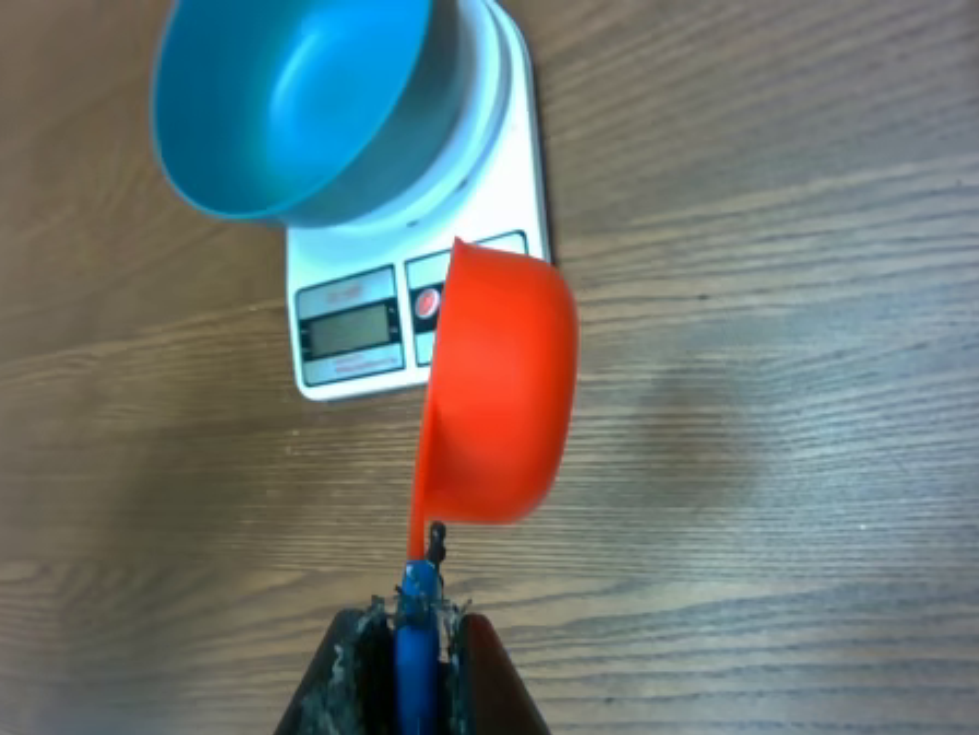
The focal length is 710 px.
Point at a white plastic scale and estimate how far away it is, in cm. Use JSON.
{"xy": [366, 265], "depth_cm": 37.8}
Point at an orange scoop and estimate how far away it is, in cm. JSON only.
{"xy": [497, 412], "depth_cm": 13.6}
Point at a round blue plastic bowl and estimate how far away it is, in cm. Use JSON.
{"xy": [307, 86], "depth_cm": 39.5}
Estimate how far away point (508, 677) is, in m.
0.074
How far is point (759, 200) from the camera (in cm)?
30.3
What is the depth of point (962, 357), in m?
0.259
